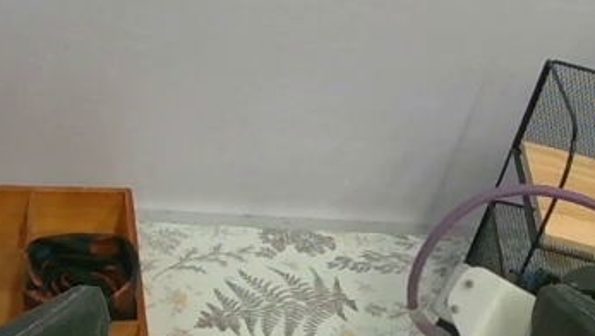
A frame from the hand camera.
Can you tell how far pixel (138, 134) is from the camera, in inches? 28.4 in
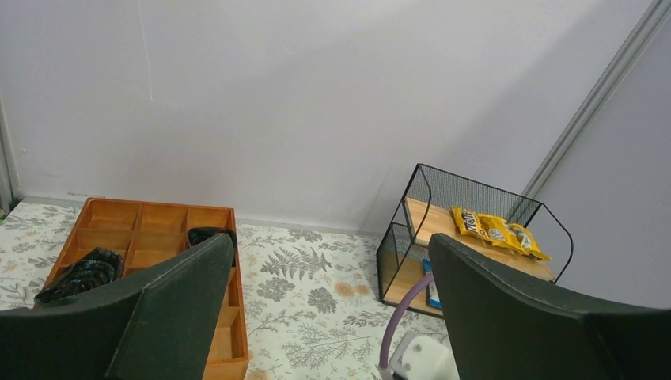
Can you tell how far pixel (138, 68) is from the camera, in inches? 22.4 in
